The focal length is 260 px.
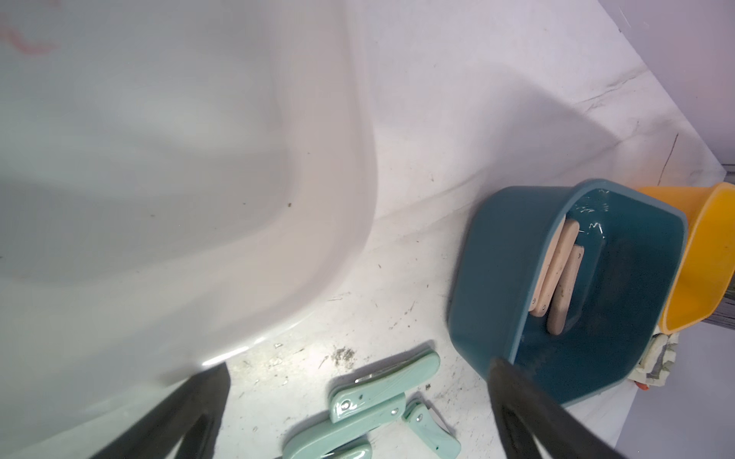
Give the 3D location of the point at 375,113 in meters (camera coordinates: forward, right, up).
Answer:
(0.156, 0.008, 0.064)

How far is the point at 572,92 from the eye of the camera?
23.1 centimetres

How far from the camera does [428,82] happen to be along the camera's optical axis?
0.166 meters

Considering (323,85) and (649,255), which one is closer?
(323,85)

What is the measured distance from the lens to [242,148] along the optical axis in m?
0.130

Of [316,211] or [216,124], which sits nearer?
[216,124]

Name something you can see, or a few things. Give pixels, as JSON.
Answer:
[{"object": "clear white box", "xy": [159, 159]}]

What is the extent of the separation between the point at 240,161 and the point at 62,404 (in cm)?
13.5

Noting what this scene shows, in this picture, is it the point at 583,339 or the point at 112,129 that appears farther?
the point at 583,339

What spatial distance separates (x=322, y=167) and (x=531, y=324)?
11.09 inches

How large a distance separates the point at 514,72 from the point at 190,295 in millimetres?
259

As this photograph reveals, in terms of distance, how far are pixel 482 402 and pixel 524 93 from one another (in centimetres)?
28.8

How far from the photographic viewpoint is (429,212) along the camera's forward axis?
19.0cm

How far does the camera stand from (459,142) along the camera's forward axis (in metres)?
0.188

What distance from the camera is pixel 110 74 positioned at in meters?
0.104

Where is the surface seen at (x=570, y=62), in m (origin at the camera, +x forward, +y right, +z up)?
(0.222, 0.180, 0.132)

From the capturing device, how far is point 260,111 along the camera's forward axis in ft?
0.425

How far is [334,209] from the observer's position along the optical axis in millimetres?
158
